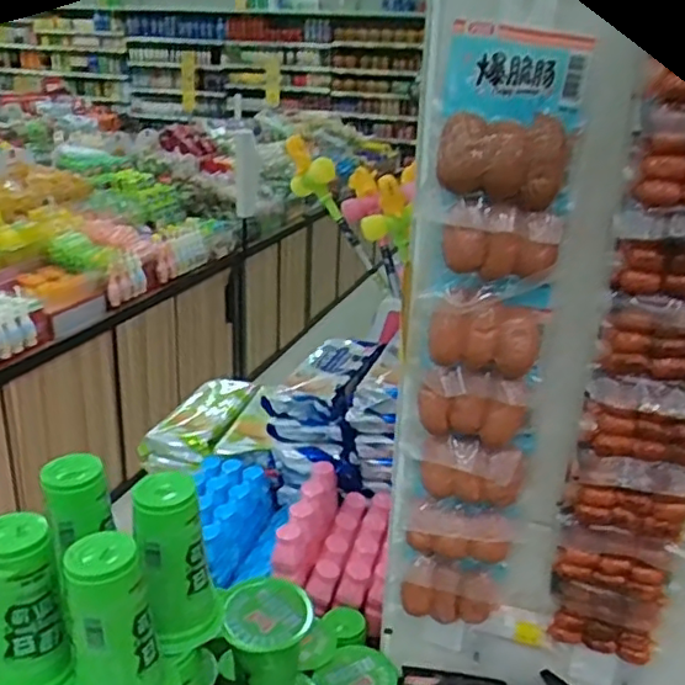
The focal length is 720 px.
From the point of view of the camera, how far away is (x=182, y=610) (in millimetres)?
614

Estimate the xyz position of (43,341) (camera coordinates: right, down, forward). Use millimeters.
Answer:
(-842, -2, 2032)

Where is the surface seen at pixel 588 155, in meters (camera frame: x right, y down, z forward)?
(0.181, -0.137, 0.531)

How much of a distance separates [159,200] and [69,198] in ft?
1.116

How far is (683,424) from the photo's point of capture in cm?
57.4

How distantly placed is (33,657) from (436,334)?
0.402 metres

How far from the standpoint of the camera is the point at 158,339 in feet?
8.531

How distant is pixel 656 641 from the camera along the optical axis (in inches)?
25.92

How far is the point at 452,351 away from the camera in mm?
580

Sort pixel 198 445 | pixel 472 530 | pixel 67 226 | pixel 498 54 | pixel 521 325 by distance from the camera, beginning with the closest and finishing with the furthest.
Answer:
pixel 498 54
pixel 521 325
pixel 472 530
pixel 198 445
pixel 67 226

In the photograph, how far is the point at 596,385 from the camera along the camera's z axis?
0.581m

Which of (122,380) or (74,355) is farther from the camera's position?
(122,380)

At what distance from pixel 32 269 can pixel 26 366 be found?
1.485 ft

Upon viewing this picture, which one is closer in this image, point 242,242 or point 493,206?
point 493,206

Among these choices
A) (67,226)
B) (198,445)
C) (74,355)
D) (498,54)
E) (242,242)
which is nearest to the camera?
(498,54)

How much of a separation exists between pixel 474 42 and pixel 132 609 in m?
0.477

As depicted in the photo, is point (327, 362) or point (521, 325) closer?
point (521, 325)

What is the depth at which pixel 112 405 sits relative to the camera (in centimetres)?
242.2

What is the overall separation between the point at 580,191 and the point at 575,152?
29mm

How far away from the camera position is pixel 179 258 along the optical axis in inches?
101.69

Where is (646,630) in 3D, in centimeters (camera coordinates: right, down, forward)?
(27.6, 26.2, 65.6)

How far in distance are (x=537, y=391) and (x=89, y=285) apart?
184.5 cm

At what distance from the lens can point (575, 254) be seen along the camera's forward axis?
553 mm
